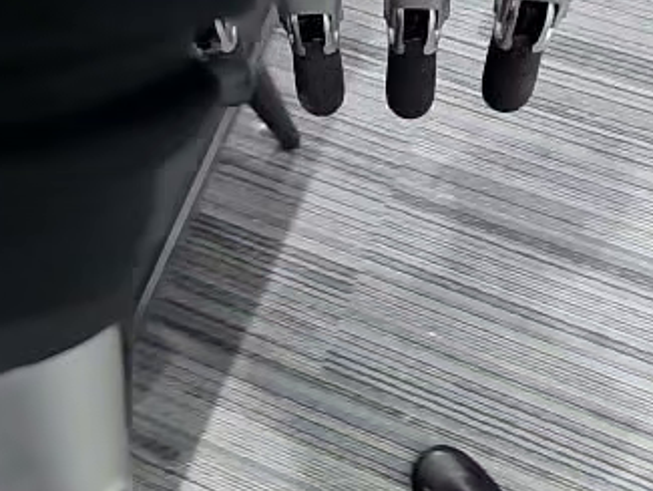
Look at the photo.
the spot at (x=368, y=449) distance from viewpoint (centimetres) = 62.5
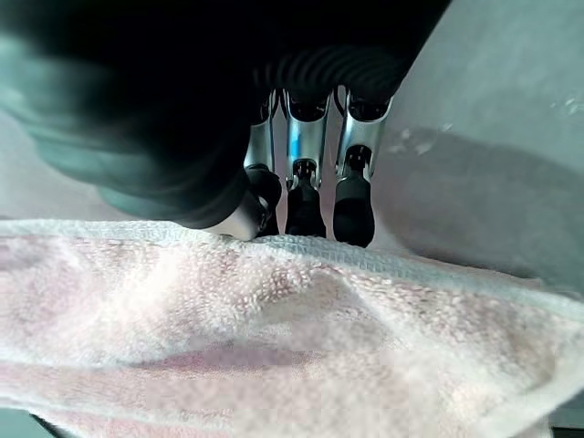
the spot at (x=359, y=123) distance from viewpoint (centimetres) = 11.7
